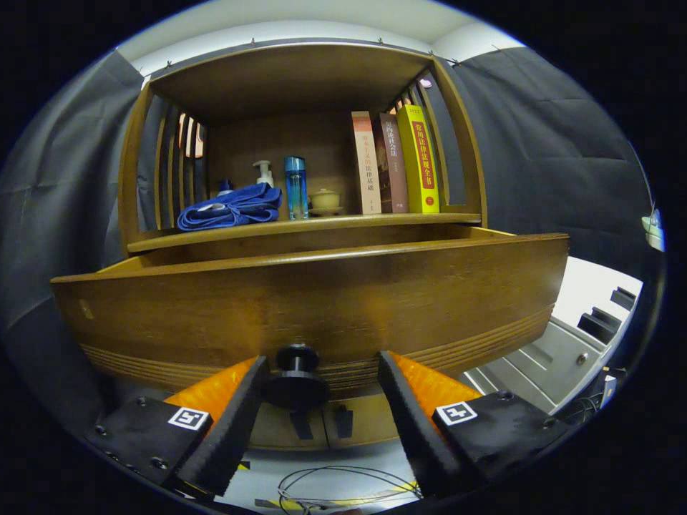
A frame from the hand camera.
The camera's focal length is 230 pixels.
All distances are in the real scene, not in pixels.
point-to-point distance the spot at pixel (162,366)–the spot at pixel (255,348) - 0.095 m.
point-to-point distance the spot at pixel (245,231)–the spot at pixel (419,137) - 0.406 m.
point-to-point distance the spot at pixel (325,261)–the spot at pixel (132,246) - 0.342 m.
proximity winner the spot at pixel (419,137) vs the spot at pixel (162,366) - The spot at pixel (162,366).
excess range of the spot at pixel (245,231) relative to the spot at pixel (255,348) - 0.143 m.
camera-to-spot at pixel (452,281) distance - 0.148 m.
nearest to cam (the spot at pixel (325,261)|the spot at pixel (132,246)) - The spot at pixel (325,261).
